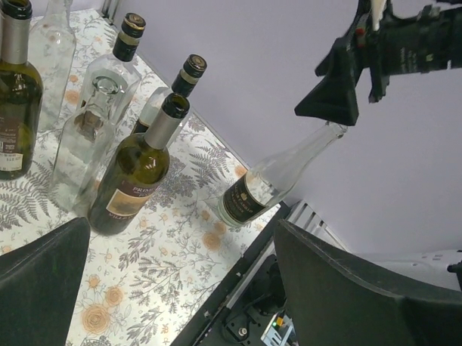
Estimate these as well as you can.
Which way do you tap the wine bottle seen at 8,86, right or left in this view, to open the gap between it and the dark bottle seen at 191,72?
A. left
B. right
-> A
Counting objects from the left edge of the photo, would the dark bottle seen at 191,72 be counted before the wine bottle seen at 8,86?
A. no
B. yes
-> A
